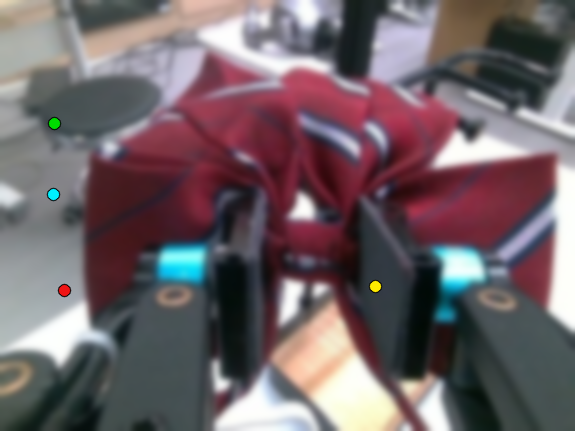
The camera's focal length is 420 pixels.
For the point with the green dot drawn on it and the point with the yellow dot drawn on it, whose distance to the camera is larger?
the point with the green dot drawn on it
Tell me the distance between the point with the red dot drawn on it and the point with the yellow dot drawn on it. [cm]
about 124 cm
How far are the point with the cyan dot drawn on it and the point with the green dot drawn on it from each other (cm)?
about 55 cm
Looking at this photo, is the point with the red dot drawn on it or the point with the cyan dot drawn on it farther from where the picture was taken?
the point with the cyan dot drawn on it
